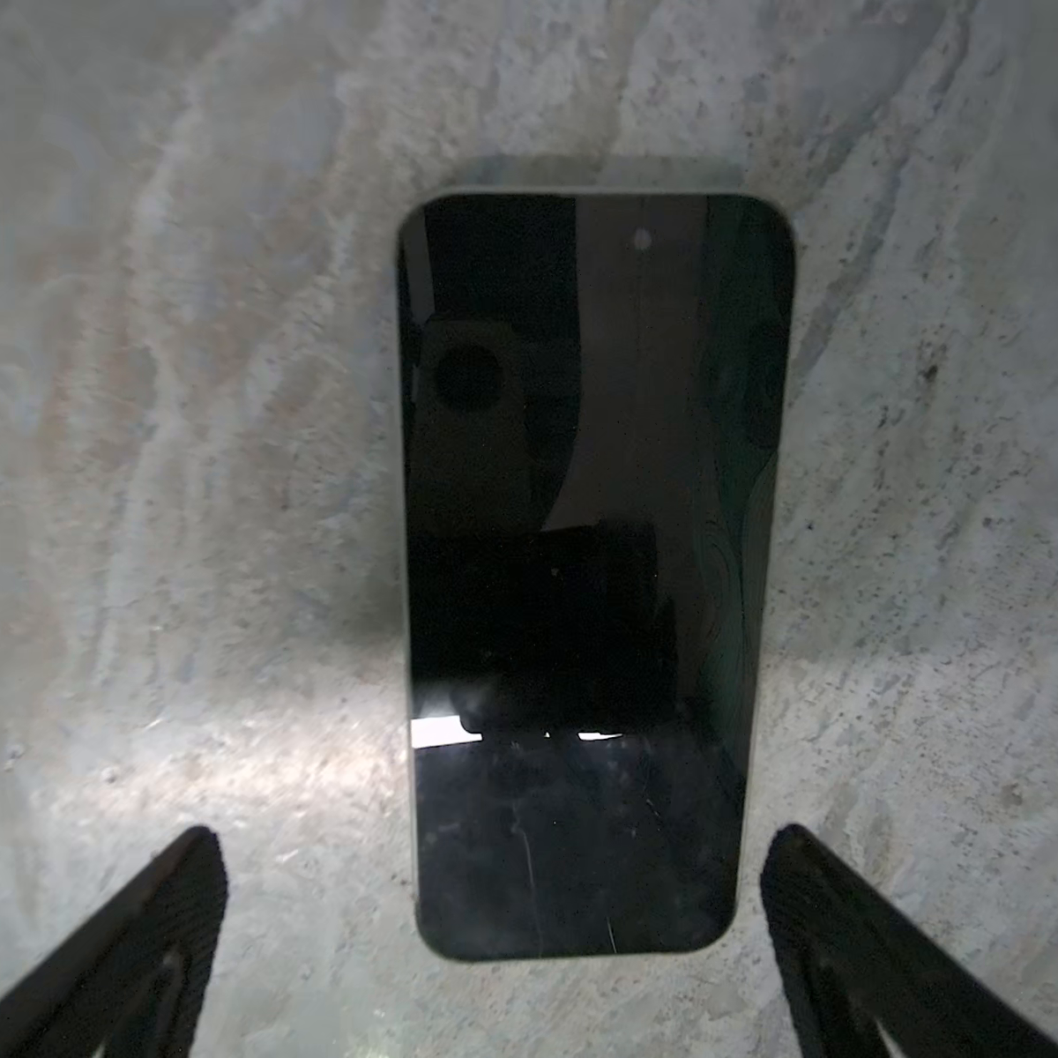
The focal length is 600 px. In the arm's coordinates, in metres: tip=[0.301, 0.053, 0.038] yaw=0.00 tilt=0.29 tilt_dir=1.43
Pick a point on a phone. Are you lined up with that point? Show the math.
Phone: at (592, 314)
Where the gripper would land: (477, 762)
Error right in the image ~ 0.020 m
Error up in the image ~ 0.081 m
Image right, in the arm's axes = (cos(yaw), sin(yaw)) = (cos(0.00), sin(0.00)) = (1.000, 0.000)
Image up, in the arm's axes = (-sin(yaw), cos(yaw)) = (0.000, 1.000)
Move = error right * image right + error up * image up = 0.020 * (1.000, 0.000) + 0.081 * (0.000, 1.000) = (0.020, 0.081) m
Goal = tip + move = (0.301, 0.053) + (0.020, 0.081) = (0.321, 0.134) m
Length of the move = sqrt(0.020**2 + 0.081**2) = 0.083 m
Lined up (within 0.02 m)? 0.083 >= 0.02, so no
